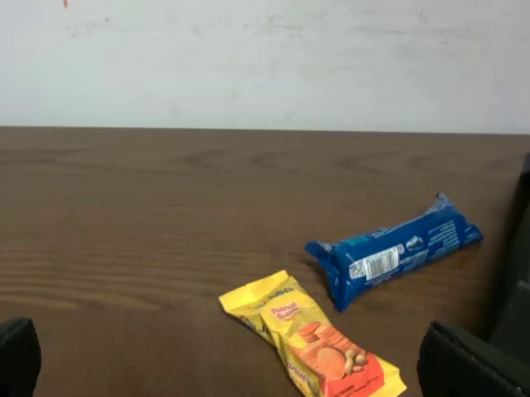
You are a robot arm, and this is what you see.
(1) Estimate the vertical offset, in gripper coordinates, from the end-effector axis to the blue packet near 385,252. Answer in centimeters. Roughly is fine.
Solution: Down by 11 centimeters.
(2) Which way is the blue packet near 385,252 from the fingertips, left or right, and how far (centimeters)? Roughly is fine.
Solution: Right by 12 centimeters.
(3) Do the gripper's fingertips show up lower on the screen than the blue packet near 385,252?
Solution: Yes.
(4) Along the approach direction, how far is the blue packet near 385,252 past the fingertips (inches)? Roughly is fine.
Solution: ~8 inches.
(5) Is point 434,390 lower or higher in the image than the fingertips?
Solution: Lower.
